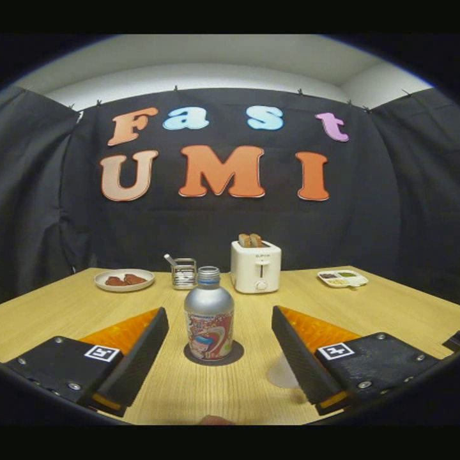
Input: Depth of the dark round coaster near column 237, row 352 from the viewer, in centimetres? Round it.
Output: Roughly 29 centimetres.
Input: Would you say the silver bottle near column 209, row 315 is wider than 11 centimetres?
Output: No.
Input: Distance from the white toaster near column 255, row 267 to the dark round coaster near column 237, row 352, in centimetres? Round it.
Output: Roughly 28 centimetres.
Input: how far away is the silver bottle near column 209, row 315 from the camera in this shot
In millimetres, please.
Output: Roughly 252 millimetres.
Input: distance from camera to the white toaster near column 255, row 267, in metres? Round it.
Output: Roughly 0.53 metres.
